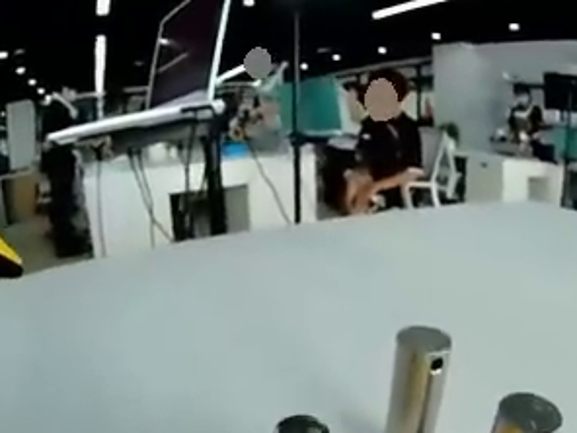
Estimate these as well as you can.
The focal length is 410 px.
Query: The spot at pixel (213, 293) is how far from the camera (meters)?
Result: 0.34 meters
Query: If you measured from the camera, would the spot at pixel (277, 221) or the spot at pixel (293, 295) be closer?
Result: The spot at pixel (293, 295)
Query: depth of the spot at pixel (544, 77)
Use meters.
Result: 3.20 meters
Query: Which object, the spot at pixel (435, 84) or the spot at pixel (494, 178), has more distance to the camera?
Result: The spot at pixel (435, 84)
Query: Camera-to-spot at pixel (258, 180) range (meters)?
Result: 2.12 meters
